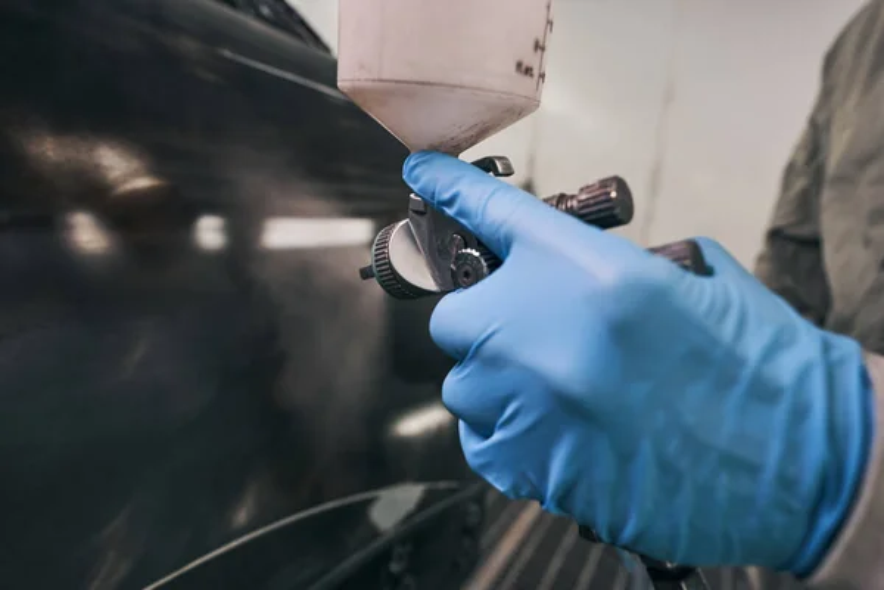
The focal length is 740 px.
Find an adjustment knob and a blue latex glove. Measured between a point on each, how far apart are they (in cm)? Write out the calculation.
Adjustment knob: at (598, 204), depth ≈ 27.9 cm
Blue latex glove: at (644, 387), depth ≈ 26.0 cm
Gap in the image plane ≈ 6.8 cm
Depth gap = 27.9 − 26.0 = 1.9 cm
Straight-line distance = √(gap in the image plane² + depth gap²) = √(6.8² + 1.9²) = 7.1 cm
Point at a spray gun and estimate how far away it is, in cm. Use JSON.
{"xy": [469, 260], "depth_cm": 31.6}
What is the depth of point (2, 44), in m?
0.298
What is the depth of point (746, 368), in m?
0.266
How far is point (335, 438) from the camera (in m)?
0.443
